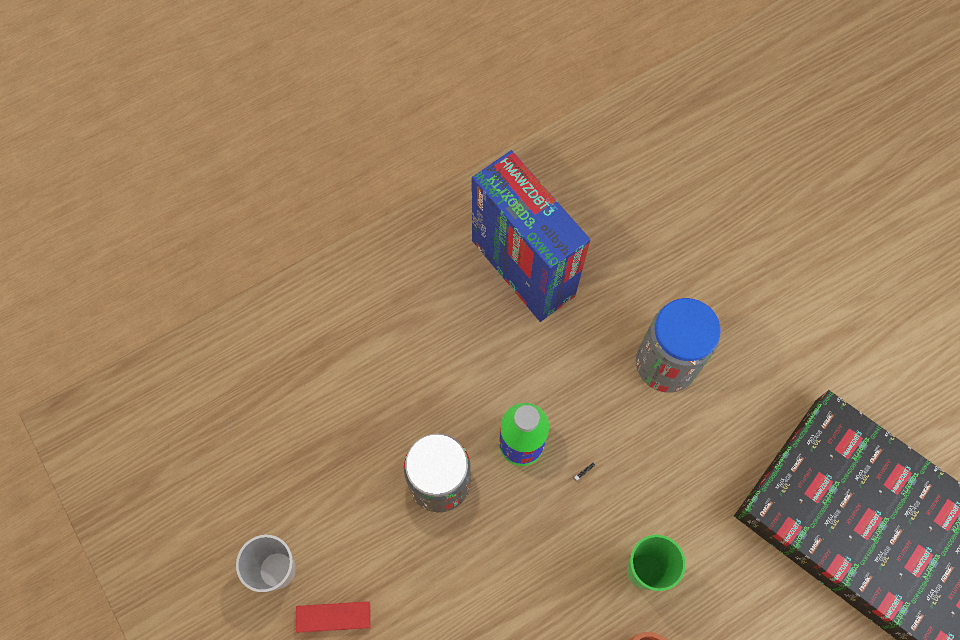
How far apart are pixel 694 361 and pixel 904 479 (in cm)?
31.5

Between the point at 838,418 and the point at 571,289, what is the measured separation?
1.270 ft

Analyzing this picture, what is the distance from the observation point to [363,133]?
248.4 cm

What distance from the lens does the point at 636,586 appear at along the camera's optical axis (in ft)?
4.131

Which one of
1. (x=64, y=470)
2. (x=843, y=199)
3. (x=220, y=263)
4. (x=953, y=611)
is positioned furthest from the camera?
(x=220, y=263)

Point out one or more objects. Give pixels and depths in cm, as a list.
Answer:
- block (333,617): 123.0 cm

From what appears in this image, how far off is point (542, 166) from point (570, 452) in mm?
433

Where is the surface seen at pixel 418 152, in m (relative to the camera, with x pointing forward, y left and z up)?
(2.467, 0.154, 0.420)

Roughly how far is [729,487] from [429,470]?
41.0 cm

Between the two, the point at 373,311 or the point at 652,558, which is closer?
the point at 652,558

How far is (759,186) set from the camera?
4.779 ft

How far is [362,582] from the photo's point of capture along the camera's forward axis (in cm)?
126.0

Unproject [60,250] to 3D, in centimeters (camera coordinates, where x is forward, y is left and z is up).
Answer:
(237.0, 101.0, 16.7)

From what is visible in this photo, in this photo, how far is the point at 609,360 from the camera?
1.363 meters

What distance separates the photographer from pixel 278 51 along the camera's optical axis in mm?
2566

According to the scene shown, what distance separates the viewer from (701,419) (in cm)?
133.6

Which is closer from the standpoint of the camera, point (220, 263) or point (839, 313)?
point (839, 313)

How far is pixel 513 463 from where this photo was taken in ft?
4.290
